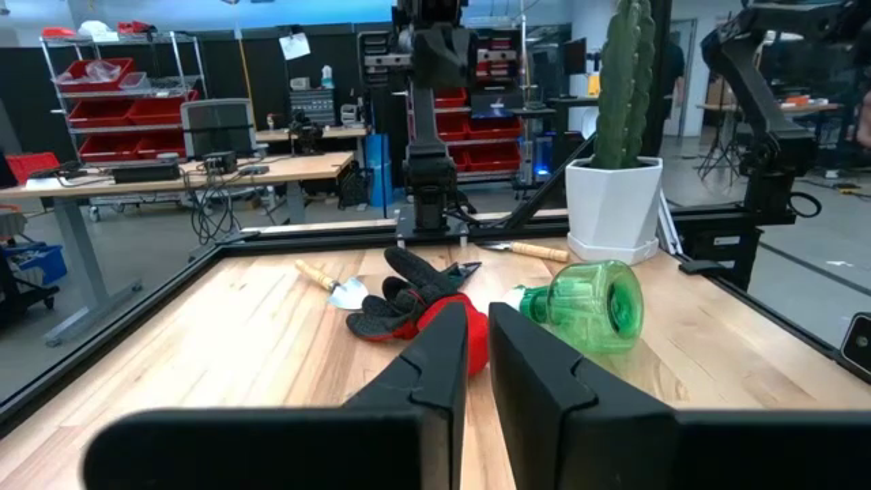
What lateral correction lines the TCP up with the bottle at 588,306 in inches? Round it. 5 inches right
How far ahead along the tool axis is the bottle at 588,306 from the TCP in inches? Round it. 10 inches
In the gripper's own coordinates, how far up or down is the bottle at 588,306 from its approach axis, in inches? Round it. 5 inches down
